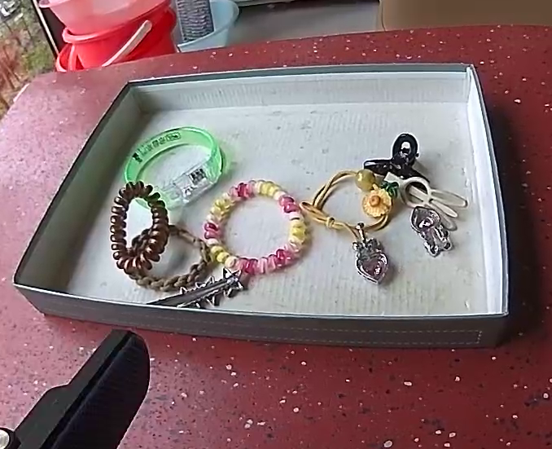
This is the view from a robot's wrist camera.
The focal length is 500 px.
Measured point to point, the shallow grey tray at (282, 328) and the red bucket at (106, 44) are 1.049 meters apart.
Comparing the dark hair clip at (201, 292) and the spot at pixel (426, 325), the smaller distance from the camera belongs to the spot at pixel (426, 325).
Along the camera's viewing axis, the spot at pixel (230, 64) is 0.471 meters out.
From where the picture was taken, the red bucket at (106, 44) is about 1.091 meters away.
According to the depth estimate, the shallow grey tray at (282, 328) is 0.250 meters from the camera.
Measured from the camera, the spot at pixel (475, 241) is 0.279 meters away.
